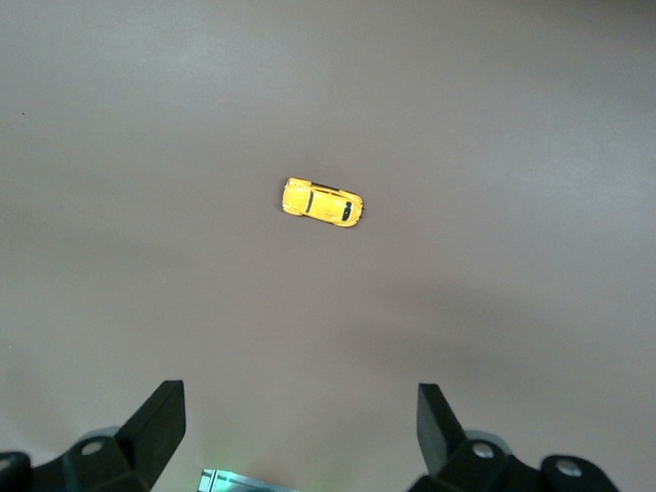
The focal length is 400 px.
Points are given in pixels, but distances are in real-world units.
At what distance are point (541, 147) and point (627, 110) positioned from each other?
0.373 ft

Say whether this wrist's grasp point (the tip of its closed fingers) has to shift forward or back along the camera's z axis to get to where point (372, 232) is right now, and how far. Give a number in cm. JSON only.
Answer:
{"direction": "forward", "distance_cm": 38.8}

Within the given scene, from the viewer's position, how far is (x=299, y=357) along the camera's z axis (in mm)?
597

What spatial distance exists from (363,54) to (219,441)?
61.3cm

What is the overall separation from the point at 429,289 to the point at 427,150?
0.637 feet

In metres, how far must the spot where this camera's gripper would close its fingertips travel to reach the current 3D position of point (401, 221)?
0.409

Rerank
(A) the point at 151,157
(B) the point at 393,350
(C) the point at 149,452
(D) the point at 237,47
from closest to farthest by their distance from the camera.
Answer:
(C) the point at 149,452 → (D) the point at 237,47 → (A) the point at 151,157 → (B) the point at 393,350

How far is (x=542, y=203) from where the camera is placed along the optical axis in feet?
1.752

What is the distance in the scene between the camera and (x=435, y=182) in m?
0.534

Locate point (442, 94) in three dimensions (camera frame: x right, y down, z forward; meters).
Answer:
(0.144, -0.197, 0.508)

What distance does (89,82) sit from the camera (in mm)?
516

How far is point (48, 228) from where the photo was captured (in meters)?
0.562

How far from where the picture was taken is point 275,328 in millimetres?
587

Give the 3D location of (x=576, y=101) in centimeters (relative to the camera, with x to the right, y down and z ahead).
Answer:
(31.6, -18.7, 50.4)

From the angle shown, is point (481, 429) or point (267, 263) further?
point (481, 429)

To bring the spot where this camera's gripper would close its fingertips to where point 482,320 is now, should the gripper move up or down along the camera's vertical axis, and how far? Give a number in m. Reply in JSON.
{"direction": "down", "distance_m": 0.046}

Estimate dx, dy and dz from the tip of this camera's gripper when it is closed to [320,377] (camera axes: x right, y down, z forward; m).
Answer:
(-0.005, 0.138, 0.439)

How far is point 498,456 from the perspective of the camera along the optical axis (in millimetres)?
102

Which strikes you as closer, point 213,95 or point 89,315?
point 213,95

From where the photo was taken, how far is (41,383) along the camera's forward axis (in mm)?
619

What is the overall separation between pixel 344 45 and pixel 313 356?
1.416ft

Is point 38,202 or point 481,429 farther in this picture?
point 481,429

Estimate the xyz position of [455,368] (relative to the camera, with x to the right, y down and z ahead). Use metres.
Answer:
(0.187, 0.181, 0.591)

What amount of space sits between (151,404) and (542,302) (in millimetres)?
568

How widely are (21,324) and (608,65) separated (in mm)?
896

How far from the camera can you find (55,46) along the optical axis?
19.98 inches

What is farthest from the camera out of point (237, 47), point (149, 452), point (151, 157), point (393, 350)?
point (393, 350)
